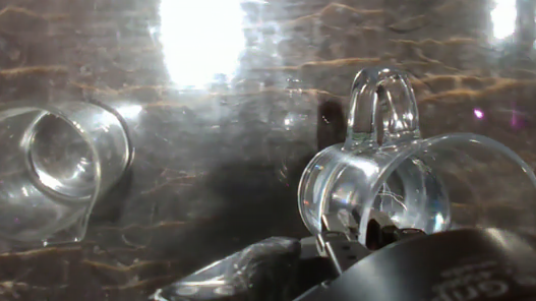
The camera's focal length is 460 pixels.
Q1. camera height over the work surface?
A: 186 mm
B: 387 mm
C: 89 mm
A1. B

